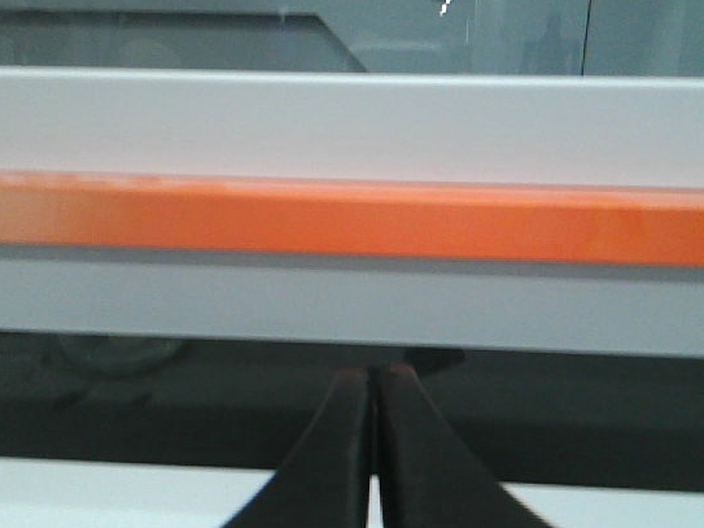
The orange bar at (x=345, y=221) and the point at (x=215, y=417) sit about 18.6cm from each other.
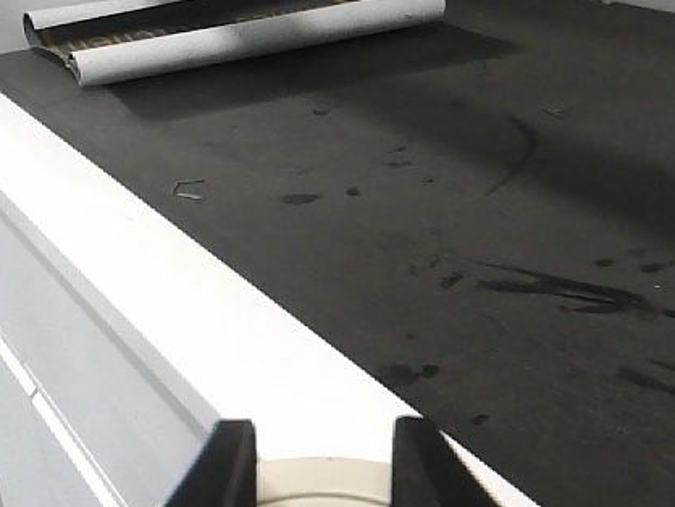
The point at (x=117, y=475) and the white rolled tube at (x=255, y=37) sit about 47.0cm from each other.
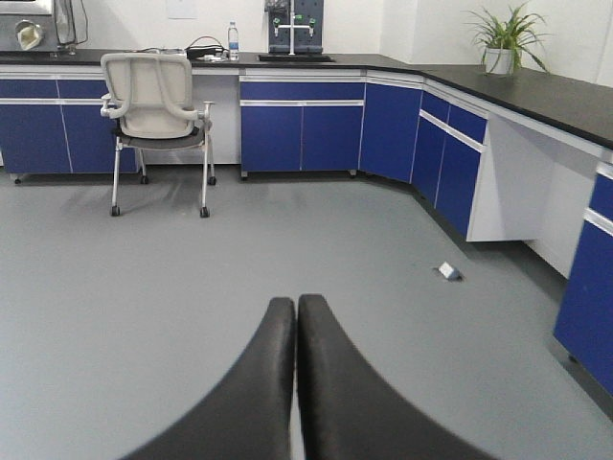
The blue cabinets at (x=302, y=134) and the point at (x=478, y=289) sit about 149.5cm from each other.
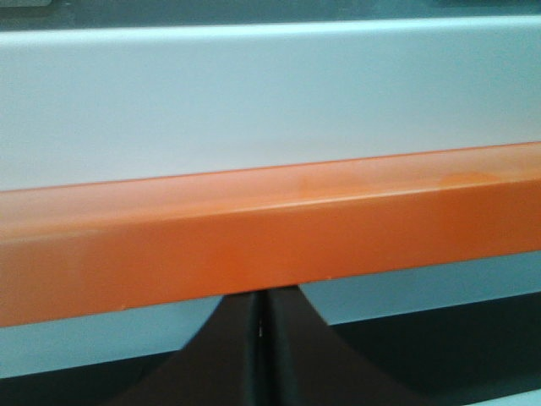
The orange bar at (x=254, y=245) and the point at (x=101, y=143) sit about 4.9cm from each other.
